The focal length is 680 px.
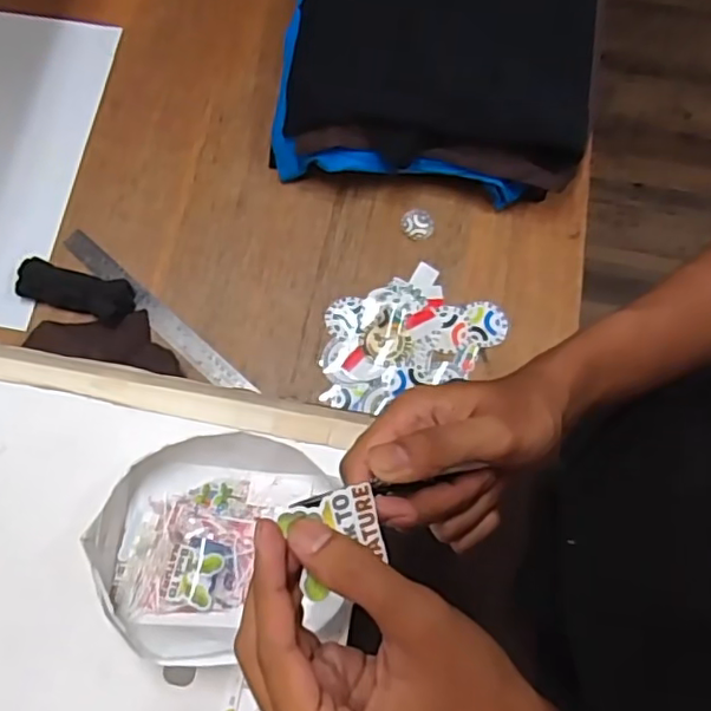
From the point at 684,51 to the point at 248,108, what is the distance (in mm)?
1446

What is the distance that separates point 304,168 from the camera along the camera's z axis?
2.530ft

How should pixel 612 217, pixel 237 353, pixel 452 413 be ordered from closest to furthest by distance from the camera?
1. pixel 452 413
2. pixel 237 353
3. pixel 612 217

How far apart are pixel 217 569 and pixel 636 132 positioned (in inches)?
64.13

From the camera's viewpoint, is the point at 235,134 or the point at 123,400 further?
the point at 235,134

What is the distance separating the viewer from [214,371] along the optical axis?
0.750 meters

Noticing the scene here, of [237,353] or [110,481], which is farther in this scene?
[237,353]

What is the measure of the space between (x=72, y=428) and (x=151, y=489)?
0.088 m

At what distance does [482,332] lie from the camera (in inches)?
30.03

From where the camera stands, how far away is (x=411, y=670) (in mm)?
256

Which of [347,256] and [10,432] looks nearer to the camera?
[10,432]

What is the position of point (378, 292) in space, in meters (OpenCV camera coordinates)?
(0.026, -0.072, 0.772)

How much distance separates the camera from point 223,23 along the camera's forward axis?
0.862 meters

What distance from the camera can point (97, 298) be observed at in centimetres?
74.7

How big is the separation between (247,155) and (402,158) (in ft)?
0.646

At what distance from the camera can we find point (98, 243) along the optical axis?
0.785 m

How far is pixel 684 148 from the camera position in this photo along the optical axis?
172.2cm

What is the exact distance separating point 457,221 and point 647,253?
1.036m

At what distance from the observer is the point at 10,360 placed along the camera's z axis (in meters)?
0.583

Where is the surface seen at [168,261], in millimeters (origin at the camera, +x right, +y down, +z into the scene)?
(-213, -107, 766)

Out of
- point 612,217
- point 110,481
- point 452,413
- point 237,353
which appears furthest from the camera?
point 612,217

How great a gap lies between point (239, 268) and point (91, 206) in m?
0.194

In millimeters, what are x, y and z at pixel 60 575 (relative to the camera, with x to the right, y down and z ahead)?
(-230, 172, 533)
